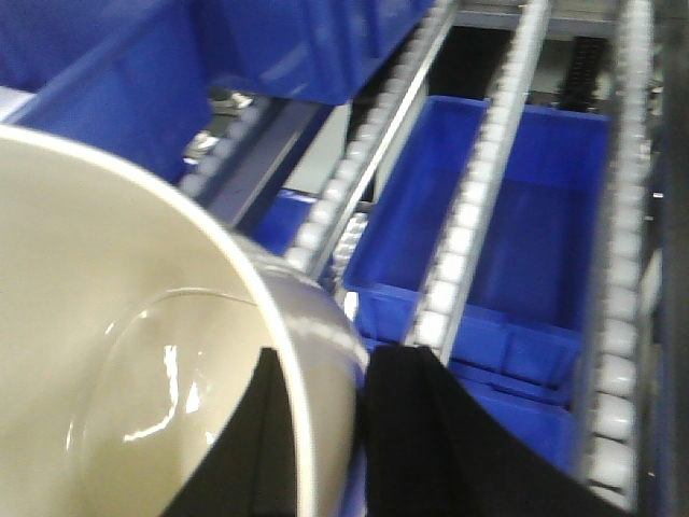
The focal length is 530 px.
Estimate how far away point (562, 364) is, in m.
0.740
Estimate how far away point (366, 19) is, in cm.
63.0
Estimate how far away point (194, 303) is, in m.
0.172
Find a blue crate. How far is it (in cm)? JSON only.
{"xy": [295, 49], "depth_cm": 60.0}
